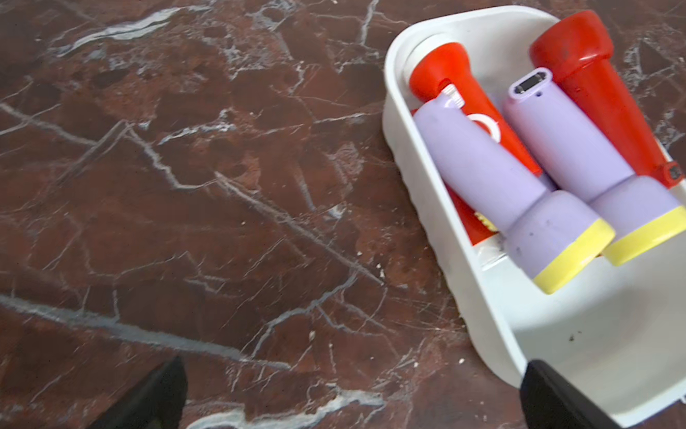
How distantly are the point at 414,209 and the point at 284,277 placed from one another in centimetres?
10.5

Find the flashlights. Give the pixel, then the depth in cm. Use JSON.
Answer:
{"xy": [578, 153], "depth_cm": 20.5}

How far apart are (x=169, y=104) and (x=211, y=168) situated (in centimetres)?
6.3

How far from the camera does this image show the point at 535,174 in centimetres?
21.6

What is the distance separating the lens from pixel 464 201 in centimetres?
20.7

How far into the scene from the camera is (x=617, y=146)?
213 millimetres

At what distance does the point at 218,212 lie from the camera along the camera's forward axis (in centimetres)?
24.5

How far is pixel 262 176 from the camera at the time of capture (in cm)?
25.7

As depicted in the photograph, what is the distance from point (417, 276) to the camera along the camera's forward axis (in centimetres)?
24.7

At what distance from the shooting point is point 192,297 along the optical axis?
227mm

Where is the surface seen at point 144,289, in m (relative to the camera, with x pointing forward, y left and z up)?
(0.225, 0.124, -0.043)

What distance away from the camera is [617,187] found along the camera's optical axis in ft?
0.619

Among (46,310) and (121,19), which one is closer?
(46,310)

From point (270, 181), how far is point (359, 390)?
5.60 inches

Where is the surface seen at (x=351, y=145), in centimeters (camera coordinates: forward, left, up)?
(27.3, -0.7, 5.2)

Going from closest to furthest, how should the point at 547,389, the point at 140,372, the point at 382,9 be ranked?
the point at 547,389 → the point at 140,372 → the point at 382,9

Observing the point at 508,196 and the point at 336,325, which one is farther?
the point at 336,325

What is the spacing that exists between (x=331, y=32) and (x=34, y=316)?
28.7cm
